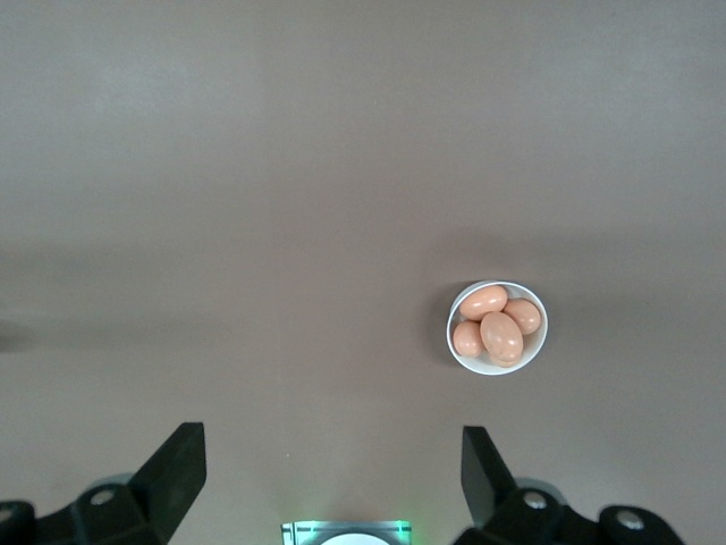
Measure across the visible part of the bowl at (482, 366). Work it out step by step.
Real size ≈ 11.8 cm
Opposite edges: (447, 328), (547, 328)
Apparent size = 547 − 447 = 100 px
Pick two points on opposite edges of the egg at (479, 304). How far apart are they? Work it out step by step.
Real size ≈ 5.9 cm
Opposite edges: (461, 313), (506, 292)
Apparent size = √((506 − 461)² + (313 − 292)²) = 50 px
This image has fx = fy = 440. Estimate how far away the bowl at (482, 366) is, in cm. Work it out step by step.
Depth = focal length × real size / apparent size = 440 × 11.8 / 100 = 51.9 cm
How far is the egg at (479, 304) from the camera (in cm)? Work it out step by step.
Depth = focal length × real size / apparent size = 440 × 5.9 / 50 = 51.9 cm
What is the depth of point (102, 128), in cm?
50.3
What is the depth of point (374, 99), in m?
0.492
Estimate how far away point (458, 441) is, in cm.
61.5
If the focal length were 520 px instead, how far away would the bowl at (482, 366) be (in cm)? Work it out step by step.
Depth = focal length × real size / apparent size = 520 × 11.8 / 100 = 61.4 cm
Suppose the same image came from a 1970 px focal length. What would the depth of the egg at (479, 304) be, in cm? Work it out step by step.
Depth = focal length × real size / apparent size = 1970 × 5.9 / 50 = 232.5 cm
